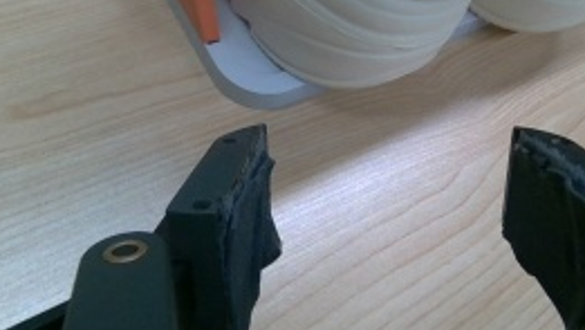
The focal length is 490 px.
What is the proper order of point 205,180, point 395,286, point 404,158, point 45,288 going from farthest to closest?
point 404,158 → point 395,286 → point 45,288 → point 205,180

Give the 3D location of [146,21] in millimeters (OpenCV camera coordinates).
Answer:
(-60, -60, 209)

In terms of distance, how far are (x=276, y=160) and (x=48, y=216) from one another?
8.1cm

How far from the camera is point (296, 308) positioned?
0.568 ft

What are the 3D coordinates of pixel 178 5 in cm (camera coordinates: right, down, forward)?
(-4.7, -6.6, 20.5)

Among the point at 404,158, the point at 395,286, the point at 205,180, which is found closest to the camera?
the point at 205,180

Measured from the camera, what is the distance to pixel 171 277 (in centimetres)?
6.8

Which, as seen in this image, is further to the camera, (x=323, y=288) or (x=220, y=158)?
(x=323, y=288)

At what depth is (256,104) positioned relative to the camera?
198 mm

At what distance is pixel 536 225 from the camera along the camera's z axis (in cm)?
8.7

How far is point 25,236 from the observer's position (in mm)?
166

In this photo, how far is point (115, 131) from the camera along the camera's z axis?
186mm

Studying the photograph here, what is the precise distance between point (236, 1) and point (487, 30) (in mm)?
136

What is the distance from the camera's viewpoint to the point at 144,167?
0.183m

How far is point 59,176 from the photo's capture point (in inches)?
6.92

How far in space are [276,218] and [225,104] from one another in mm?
52

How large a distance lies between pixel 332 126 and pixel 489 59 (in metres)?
0.099

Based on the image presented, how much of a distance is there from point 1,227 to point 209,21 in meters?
0.100

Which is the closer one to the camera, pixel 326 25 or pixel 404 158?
pixel 326 25

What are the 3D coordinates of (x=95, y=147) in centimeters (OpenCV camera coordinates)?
(-7.0, -0.7, 18.3)

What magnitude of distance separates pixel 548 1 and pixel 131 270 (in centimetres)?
21.5

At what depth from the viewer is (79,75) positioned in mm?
193
